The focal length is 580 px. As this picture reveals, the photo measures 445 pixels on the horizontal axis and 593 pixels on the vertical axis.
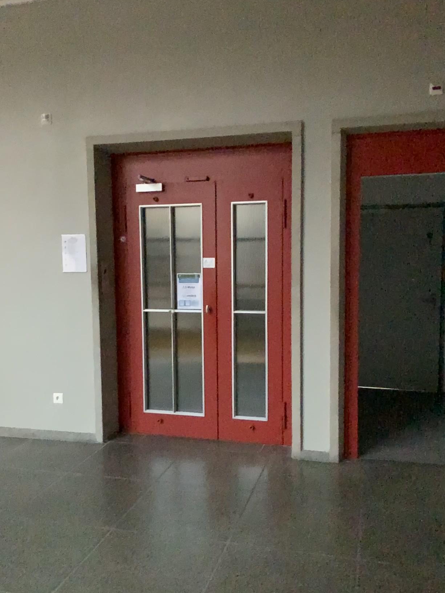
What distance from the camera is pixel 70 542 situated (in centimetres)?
305

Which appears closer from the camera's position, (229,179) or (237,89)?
(237,89)

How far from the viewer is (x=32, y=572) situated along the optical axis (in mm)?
2764

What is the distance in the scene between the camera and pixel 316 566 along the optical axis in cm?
281

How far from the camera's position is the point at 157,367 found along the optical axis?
4.94 m

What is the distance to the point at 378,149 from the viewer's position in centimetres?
413

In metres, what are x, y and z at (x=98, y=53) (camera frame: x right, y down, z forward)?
(-0.97, -1.89, 4.52)

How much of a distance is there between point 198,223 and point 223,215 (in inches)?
8.6

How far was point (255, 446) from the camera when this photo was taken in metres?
4.57

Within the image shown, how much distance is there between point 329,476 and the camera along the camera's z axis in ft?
12.9

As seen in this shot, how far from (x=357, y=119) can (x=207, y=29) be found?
1.30m

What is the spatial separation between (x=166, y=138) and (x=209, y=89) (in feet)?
1.59

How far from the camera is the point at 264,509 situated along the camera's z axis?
344 cm

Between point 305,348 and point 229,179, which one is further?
point 229,179

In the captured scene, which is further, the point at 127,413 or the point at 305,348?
the point at 127,413

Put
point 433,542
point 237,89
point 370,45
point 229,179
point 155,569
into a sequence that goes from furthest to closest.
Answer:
point 229,179
point 237,89
point 370,45
point 433,542
point 155,569

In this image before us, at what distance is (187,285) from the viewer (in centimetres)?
479

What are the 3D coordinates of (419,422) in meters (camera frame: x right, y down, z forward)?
(1.70, 1.09, 5.01)

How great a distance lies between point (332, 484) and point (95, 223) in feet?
8.77

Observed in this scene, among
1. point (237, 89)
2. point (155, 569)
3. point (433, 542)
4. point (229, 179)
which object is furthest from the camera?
point (229, 179)

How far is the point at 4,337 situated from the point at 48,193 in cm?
128

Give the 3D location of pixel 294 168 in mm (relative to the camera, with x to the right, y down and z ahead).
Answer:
(518, -923, 4186)

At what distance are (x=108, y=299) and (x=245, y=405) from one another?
142 centimetres
